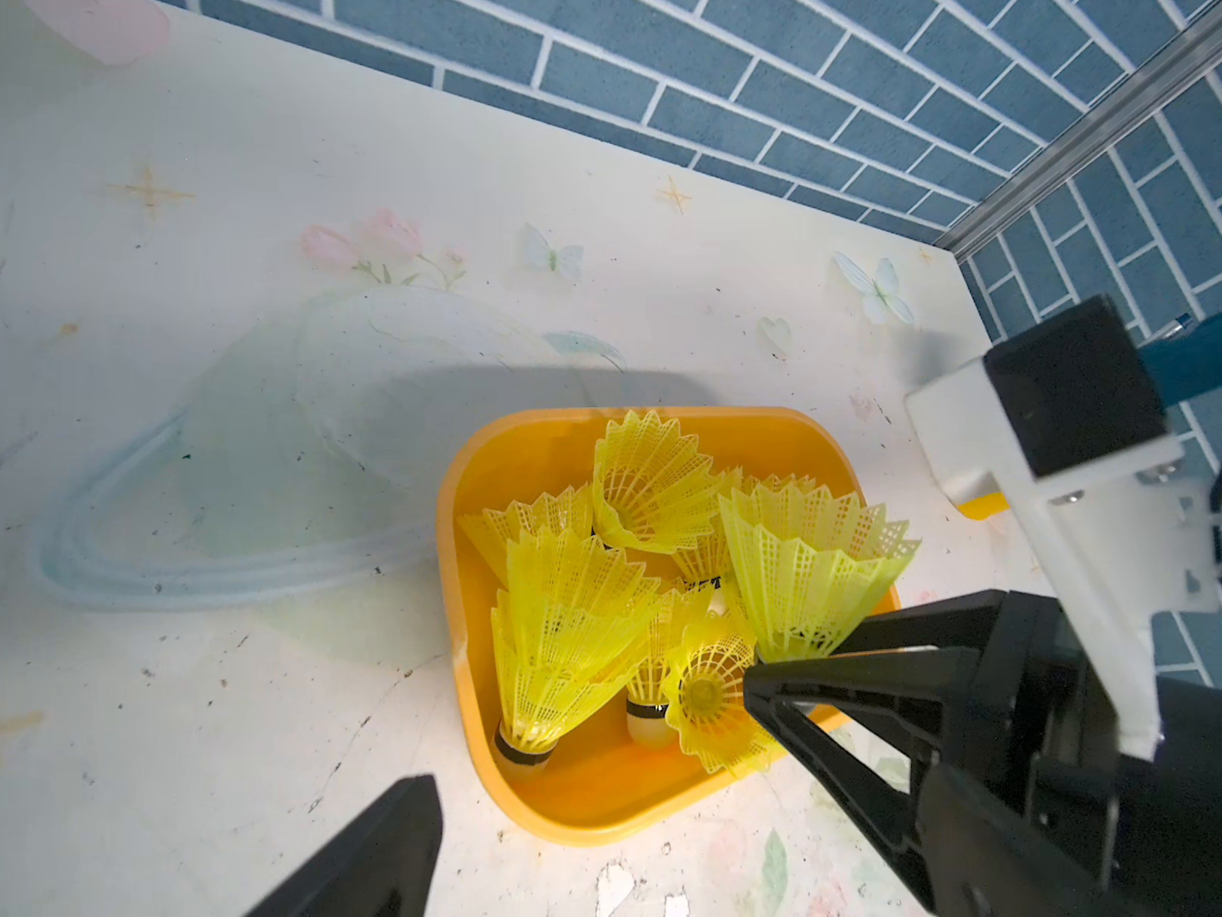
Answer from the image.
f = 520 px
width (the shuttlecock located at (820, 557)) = 0.07 m
